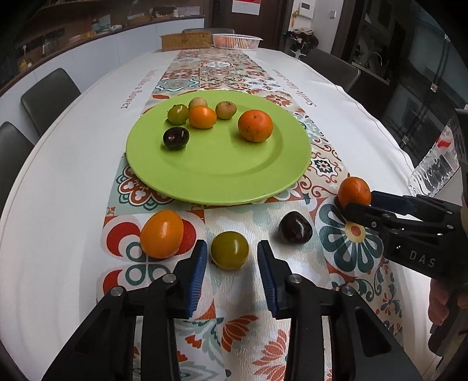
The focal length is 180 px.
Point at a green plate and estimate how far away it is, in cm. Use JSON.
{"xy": [222, 176], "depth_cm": 16.7}
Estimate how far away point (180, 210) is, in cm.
15.3
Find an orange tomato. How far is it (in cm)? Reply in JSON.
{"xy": [161, 234], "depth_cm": 11.4}
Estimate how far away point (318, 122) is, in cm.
27.1
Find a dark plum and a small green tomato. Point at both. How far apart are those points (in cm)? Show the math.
Dark plum: at (295, 228), depth ≈ 13.0 cm
Small green tomato: at (230, 250), depth ≈ 11.5 cm
Gap in the image plane ≈ 5.1 cm
Depth gap = 13.0 - 11.5 = 1.5 cm
Straight-line distance = √(gap in the image plane² + depth gap²) = √(5.1² + 1.5²) = 5.3 cm
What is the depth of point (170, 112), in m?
0.200
